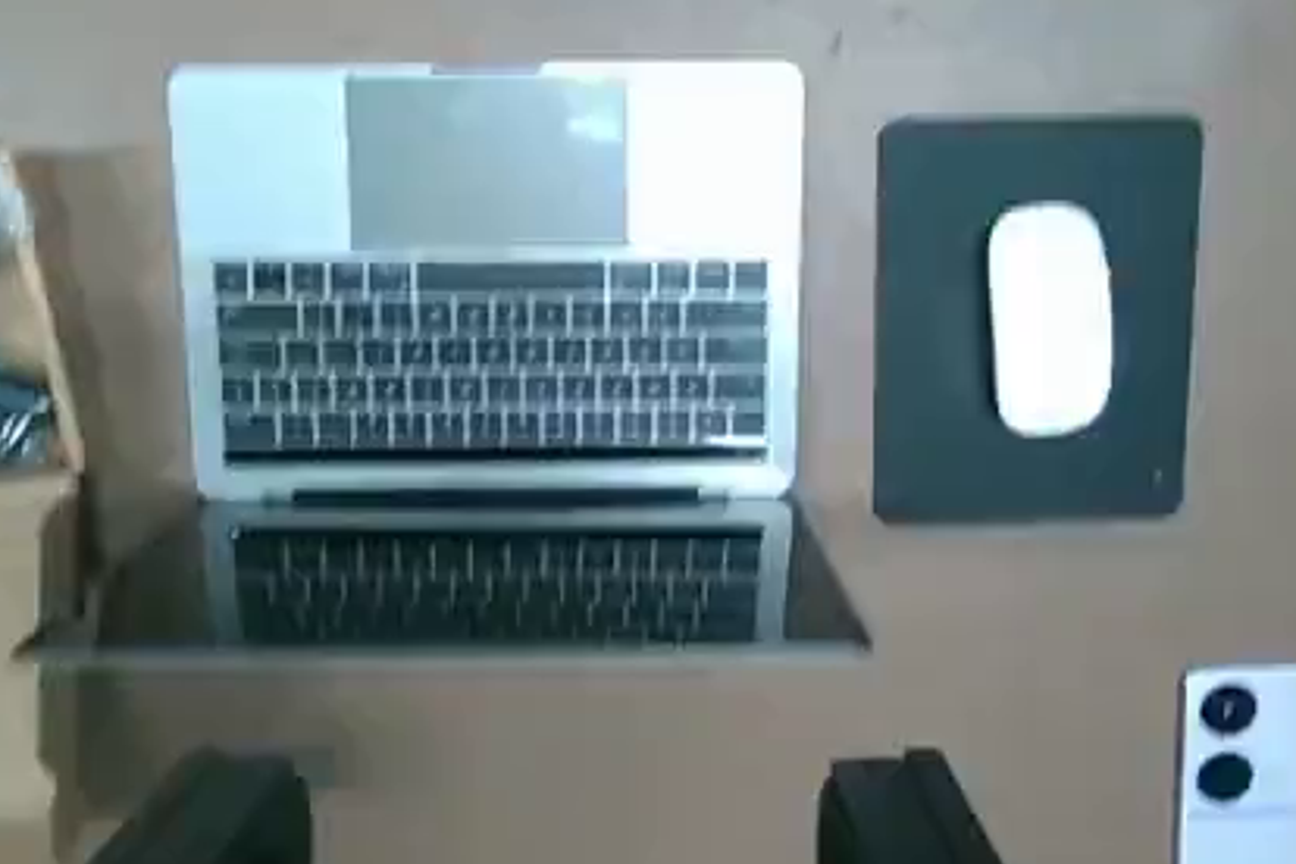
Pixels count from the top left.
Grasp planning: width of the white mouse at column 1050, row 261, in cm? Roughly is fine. 6cm, roughly.
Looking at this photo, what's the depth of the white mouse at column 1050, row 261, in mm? Depth: 587mm.
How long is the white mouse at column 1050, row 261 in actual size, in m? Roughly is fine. Roughly 0.11m.
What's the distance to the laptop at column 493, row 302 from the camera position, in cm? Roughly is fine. 60cm.
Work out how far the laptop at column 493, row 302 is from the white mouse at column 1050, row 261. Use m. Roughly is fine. About 0.27m.
